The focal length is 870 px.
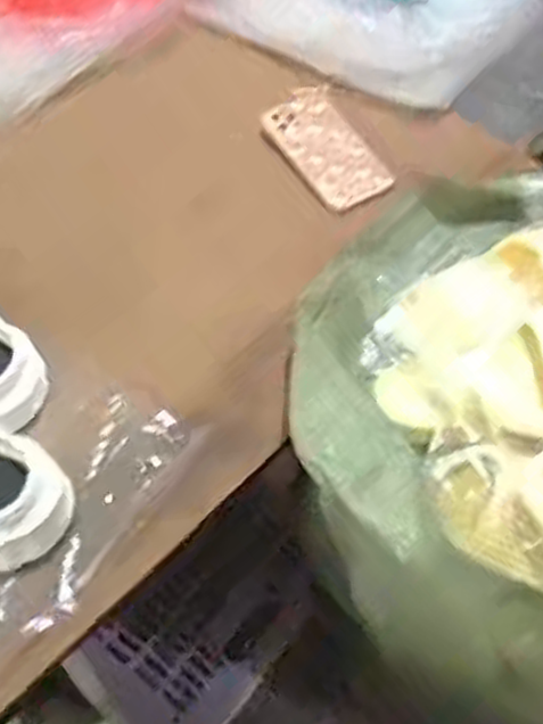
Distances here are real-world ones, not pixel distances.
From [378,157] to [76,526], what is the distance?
1.564 ft

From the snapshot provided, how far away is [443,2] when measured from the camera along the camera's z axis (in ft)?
3.24

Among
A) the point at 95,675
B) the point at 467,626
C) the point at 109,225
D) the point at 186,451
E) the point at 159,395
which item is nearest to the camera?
the point at 467,626

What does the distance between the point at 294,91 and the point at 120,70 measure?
0.20 meters

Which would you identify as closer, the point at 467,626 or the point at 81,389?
the point at 467,626

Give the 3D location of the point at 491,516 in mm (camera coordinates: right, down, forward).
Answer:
(161, 113, 636)

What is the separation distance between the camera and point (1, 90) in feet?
3.24

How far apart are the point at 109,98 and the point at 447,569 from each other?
667 millimetres

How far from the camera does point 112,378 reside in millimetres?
857

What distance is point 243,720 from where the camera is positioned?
1.21 meters

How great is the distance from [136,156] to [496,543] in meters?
0.58

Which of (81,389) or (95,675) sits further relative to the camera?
(95,675)

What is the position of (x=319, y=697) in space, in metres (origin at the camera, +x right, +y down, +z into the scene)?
(0.067, 0.459, 1.215)

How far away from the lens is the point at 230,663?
122.8 cm

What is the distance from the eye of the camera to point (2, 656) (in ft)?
2.17

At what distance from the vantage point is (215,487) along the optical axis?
74.3cm

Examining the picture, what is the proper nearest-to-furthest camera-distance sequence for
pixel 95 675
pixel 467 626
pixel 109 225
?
pixel 467 626 < pixel 109 225 < pixel 95 675

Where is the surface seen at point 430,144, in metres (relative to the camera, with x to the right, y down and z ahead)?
(0.169, -0.231, 0.909)

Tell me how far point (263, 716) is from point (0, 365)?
0.71 m

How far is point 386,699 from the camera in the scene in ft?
3.95

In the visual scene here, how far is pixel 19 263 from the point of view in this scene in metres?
0.94

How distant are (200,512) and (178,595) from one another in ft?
1.79

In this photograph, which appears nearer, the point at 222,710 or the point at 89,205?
the point at 89,205
